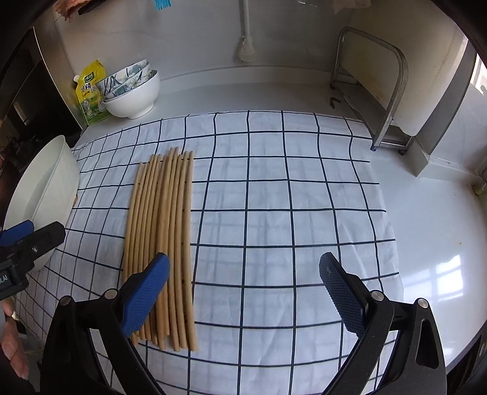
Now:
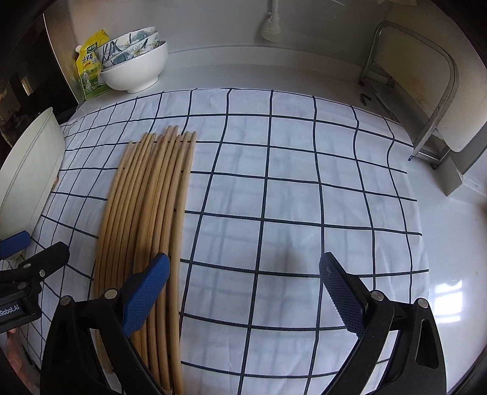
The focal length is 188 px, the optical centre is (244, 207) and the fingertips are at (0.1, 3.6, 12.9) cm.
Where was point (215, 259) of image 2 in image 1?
[215, 241]
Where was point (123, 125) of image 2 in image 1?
[131, 148]
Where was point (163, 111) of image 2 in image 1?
[164, 135]
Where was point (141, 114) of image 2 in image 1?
[146, 139]
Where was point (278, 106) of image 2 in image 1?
[254, 124]
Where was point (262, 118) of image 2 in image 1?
[242, 135]
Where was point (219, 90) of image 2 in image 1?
[207, 115]
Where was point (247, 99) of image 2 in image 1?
[229, 121]
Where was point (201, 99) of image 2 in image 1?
[194, 124]
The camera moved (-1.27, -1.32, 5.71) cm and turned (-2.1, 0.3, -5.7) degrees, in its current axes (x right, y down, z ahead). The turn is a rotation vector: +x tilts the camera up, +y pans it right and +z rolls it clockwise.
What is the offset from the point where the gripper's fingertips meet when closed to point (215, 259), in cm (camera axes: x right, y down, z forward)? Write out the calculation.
Same point in image 1: (215, 241)
Lens distortion: small
Corrected for the turn = (215, 241) rotated by (2.1, -0.3, 5.7) degrees = (211, 231)
Parallax in y = 231 - 259 = -28 px
Pixels from centre = 231 - 207 = 24 px
Depth = (focal length · move down - pixels from centre · move ahead) / parallax = (188 · (-1.32) - 24 · 5.71) / (-28) = (-248.16 - 137.04) / (-28) = -385.2 / (-28) = 13.8 cm
Right of the camera ≈ -2.2 cm
Down from the camera ≈ 4.0 cm
From the fingertips = (right, down, depth) - fingertips = (-2.2, 4.0, 13.8) - (0.1, 3.6, 12.9) = (-2.3, 0.4, 0.9) cm
Would the fingertips close on that exact spot? maybe
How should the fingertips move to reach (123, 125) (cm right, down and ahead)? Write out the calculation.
Same point in image 1: (131, 148)
Lens distortion: too large to triangulate
Depth by eye ≈ 20.0 cm
Right of the camera ≈ -16.7 cm
Down from the camera ≈ -11.4 cm
From the fingertips = (right, down, depth) - fingertips = (-16.7, -11.4, 20.0) - (0.1, 3.6, 12.9) = (-16.8, -15.0, 7.1) cm
Would the fingertips close on that exact spot? no
